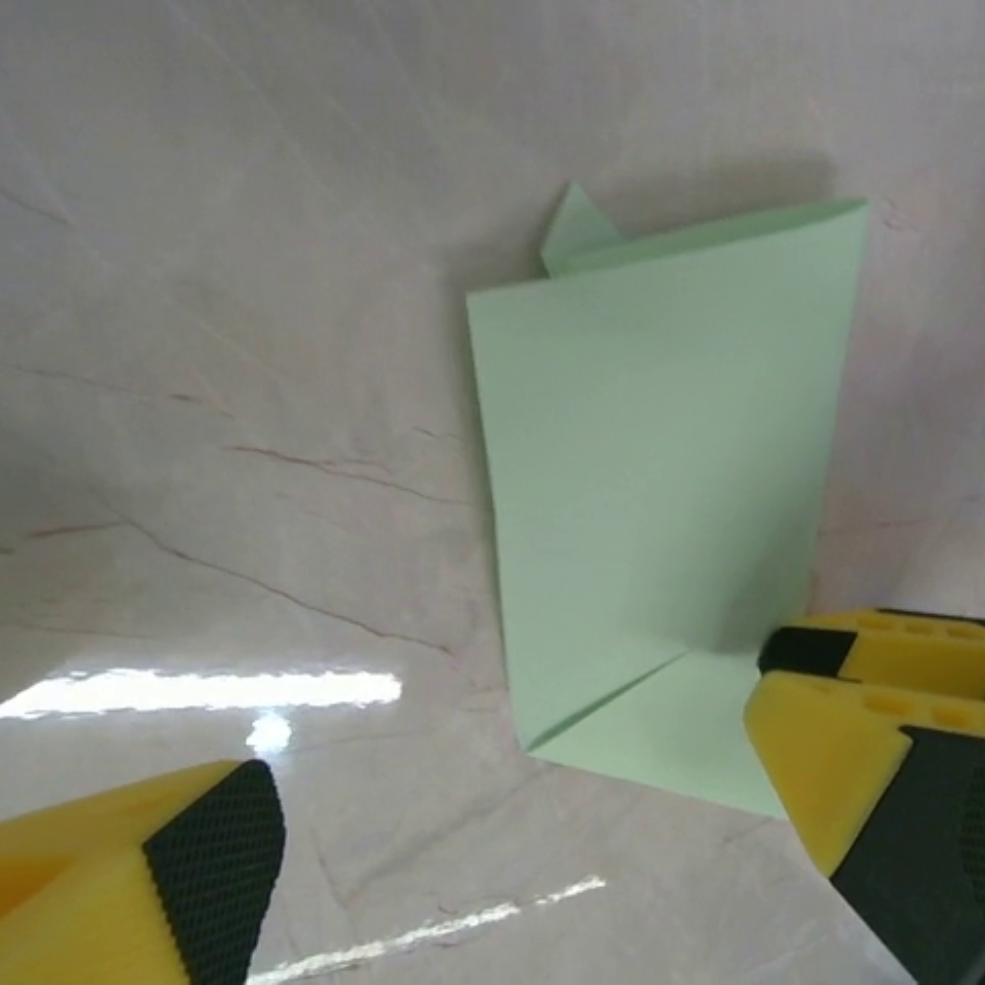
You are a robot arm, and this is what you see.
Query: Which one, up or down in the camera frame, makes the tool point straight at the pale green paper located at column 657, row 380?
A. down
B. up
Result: B.
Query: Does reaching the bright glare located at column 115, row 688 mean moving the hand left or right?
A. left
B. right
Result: A.
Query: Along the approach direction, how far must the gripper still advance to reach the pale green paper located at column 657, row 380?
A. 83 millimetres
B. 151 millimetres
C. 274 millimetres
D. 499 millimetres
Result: A.
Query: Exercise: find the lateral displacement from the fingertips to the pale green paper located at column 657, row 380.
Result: 8 millimetres to the right.
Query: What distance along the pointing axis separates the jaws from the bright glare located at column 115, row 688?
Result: 18 millimetres.
